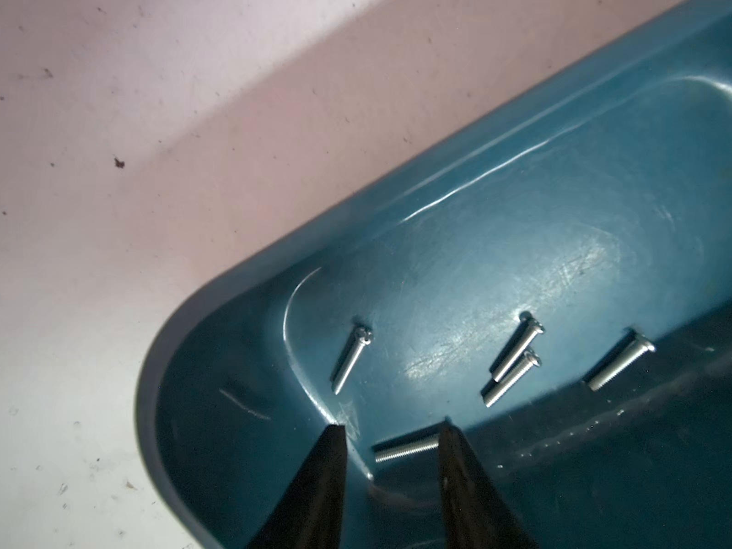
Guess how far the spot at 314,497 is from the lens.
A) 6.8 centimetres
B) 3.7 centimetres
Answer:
A
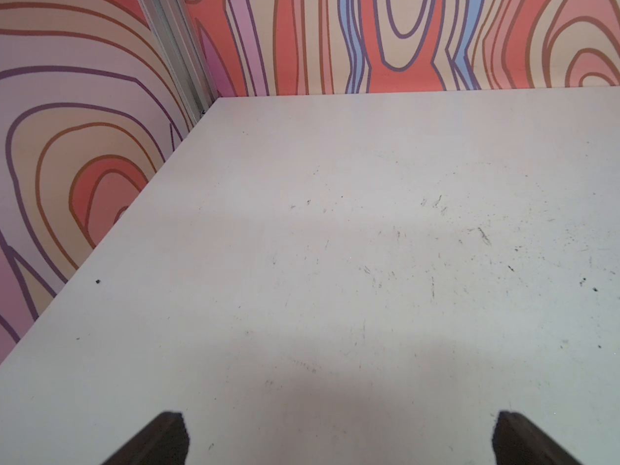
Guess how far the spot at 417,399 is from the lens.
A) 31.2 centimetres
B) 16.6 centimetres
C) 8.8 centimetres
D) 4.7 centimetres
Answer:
B
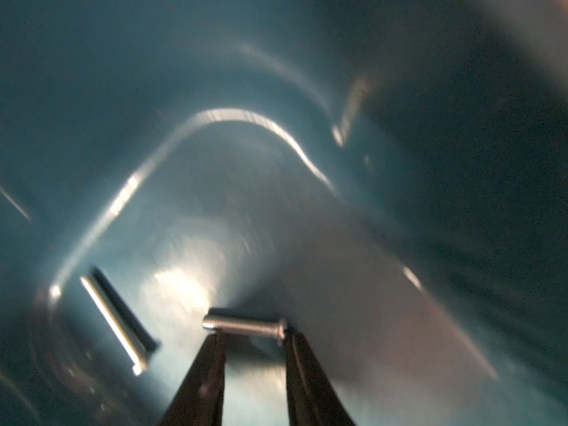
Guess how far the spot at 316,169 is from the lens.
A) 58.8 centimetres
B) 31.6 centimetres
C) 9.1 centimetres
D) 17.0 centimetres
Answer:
C
